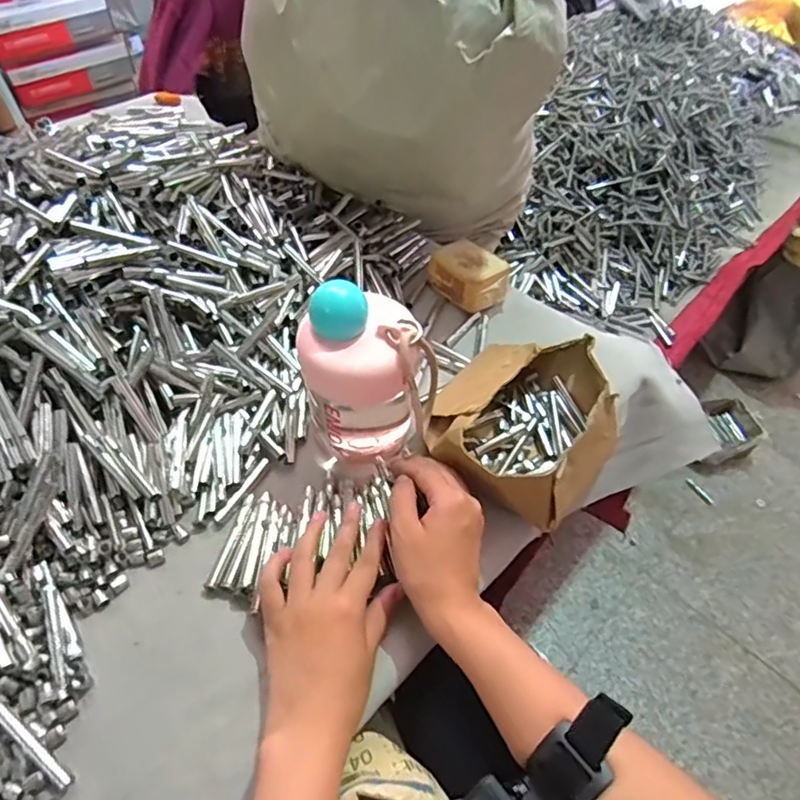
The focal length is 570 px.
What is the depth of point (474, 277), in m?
0.607
